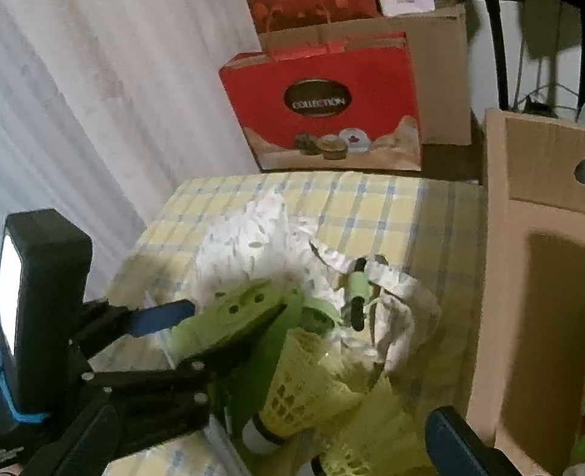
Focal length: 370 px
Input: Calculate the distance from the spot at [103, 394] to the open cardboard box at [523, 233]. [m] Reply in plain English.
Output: The distance of the spot at [103, 394] from the open cardboard box at [523, 233] is about 0.325 m.
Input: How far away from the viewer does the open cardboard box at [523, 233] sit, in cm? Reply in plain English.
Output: The depth of the open cardboard box at [523, 233] is 27.3 cm.
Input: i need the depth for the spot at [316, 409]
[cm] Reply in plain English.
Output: In this image, the depth of the spot at [316, 409] is roughly 18.8 cm.
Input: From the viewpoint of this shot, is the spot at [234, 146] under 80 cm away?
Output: Yes
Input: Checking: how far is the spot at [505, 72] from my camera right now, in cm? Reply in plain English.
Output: The distance between the lens and the spot at [505, 72] is 67.9 cm.
